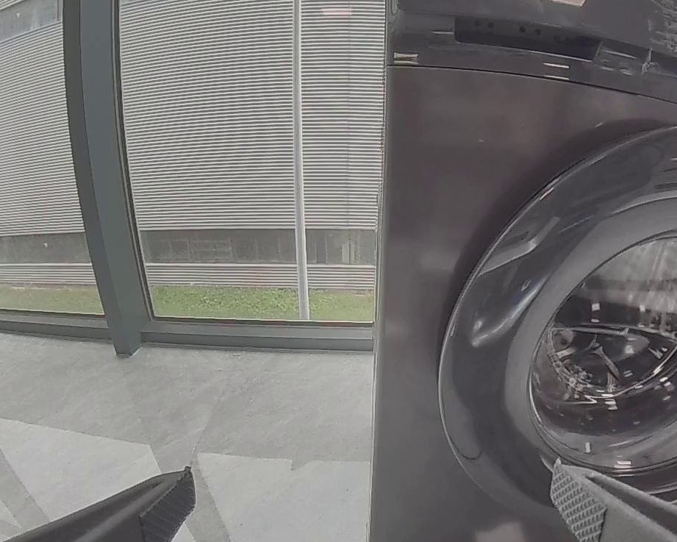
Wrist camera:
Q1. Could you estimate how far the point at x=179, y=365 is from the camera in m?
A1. The camera is separated from the point at x=179, y=365 by 1.116 meters.

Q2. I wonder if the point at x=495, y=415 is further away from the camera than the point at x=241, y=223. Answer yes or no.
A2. No

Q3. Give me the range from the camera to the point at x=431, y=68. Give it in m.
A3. The scene depth at the point at x=431, y=68 is 0.268 meters.

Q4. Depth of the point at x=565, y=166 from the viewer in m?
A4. From the lens, the point at x=565, y=166 is about 0.282 meters away.

